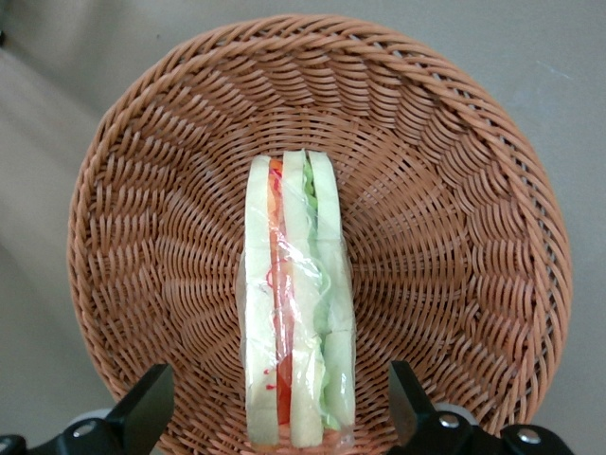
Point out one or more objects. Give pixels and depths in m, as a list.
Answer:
- basket (454, 237): 0.226 m

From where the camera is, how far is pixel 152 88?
205mm

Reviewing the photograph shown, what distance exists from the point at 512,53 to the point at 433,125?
0.07m

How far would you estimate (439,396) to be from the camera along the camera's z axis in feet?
0.75

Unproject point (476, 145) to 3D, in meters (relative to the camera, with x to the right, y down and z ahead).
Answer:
(0.084, -0.043, 0.181)

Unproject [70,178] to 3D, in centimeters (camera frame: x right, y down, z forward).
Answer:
(-19.2, -4.4, 29.7)

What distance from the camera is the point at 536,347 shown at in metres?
0.18

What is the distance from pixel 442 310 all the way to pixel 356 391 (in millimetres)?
84

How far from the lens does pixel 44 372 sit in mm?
336

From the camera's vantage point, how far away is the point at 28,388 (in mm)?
343

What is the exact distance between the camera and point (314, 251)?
0.18 metres

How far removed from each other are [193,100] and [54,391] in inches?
11.90

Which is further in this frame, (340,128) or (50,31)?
(50,31)

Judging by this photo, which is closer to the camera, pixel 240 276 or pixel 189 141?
pixel 240 276

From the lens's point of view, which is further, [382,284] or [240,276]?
[382,284]

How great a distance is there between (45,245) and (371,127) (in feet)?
0.94

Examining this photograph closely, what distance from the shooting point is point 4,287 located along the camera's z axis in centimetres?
33.1

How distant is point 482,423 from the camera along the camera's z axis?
20.2 cm
